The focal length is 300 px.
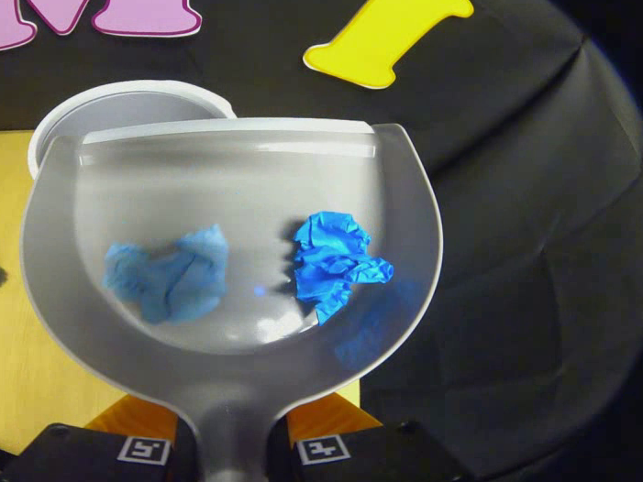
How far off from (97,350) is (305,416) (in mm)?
87

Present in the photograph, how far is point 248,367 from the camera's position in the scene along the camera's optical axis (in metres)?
0.118

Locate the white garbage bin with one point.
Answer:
(134, 107)

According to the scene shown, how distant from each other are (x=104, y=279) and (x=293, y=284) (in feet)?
0.320

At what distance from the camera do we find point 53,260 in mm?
93

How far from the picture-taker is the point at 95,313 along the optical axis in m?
0.101

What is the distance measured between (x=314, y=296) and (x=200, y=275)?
0.056 meters

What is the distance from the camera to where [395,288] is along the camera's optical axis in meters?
0.138

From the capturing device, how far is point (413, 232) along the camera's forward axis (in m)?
0.146

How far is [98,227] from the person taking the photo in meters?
0.121

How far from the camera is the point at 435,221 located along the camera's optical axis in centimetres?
13.5

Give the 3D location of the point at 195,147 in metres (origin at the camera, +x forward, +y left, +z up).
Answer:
(0.136, 0.063, 0.056)

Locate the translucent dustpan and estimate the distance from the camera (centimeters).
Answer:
[234, 268], 13.7 centimeters

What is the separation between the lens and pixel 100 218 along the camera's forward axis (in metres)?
0.122

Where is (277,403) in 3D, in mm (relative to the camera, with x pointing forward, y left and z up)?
(98, 12, -71)
